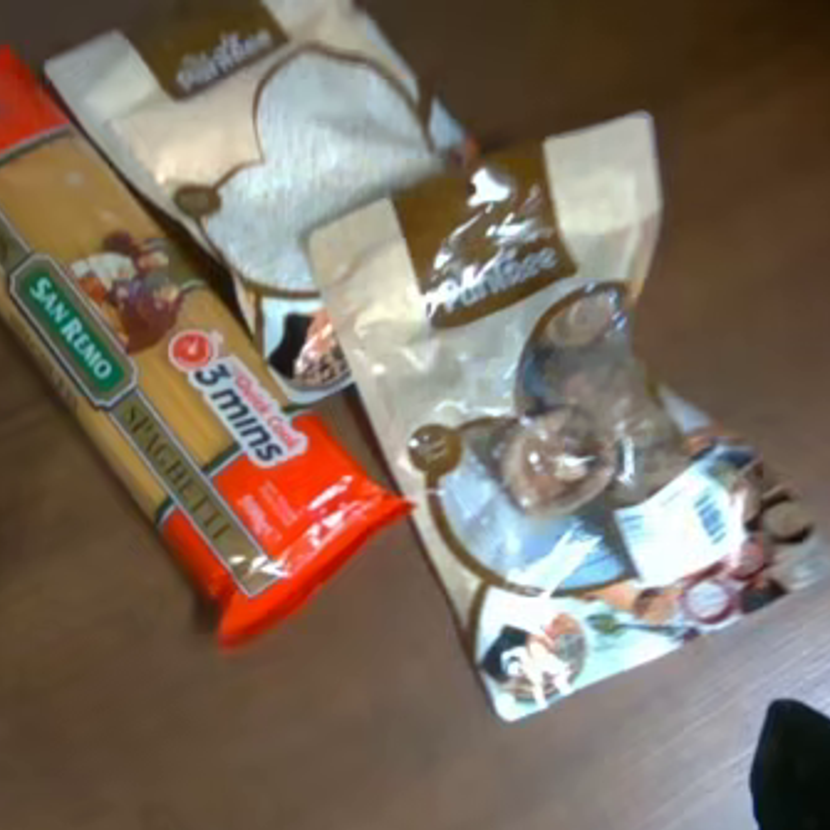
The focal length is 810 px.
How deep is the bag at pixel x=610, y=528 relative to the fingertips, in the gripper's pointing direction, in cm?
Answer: That'd be 23.4 centimetres.
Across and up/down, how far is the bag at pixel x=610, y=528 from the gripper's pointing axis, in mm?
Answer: You'd move 108 millimetres right and 108 millimetres down.
